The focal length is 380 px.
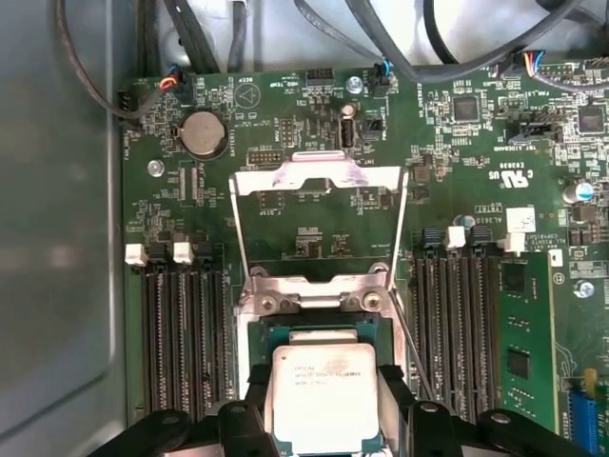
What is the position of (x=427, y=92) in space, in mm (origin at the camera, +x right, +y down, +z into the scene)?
(59, -66, 176)

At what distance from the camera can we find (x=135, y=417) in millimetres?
171

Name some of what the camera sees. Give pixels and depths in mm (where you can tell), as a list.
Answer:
- cpu cover [319,171]: 129 mm
- thin wire locking lever [409,344]

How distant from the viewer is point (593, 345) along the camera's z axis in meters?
0.170

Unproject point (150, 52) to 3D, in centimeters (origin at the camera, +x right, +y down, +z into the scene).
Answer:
(-7.8, -9.3, 19.3)

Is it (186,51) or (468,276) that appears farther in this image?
(186,51)

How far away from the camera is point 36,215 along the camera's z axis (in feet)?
0.406

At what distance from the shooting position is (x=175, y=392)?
17.0 centimetres

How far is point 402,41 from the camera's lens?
0.189 m

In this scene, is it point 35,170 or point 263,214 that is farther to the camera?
point 263,214

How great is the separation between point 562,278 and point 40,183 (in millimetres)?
216

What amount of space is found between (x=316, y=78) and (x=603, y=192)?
0.143 m

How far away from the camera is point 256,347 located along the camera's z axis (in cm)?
17.0

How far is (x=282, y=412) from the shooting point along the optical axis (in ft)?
0.498

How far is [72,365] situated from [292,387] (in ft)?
0.275

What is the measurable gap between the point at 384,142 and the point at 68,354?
156mm

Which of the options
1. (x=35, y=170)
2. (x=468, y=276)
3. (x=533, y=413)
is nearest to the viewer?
(x=35, y=170)

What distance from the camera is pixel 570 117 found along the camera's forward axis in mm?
174
